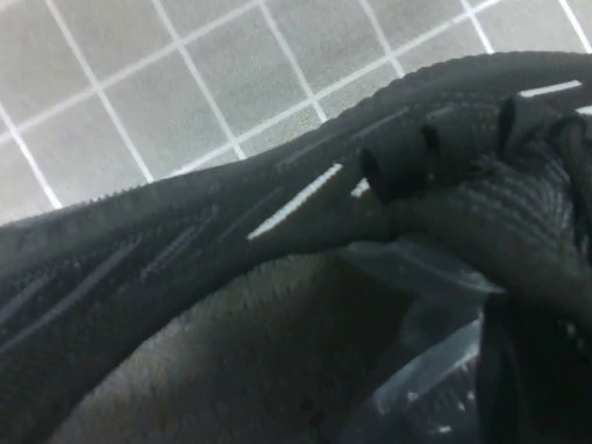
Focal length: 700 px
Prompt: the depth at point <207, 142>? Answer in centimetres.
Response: 30.1 cm

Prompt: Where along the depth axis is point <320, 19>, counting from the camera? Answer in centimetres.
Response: 30.5 cm

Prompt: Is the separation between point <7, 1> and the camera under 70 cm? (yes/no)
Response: yes

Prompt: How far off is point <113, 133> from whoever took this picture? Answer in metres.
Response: 0.297 m

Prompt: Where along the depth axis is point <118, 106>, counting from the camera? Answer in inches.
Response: 11.7 in

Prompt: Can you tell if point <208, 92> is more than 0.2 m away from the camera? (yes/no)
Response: yes

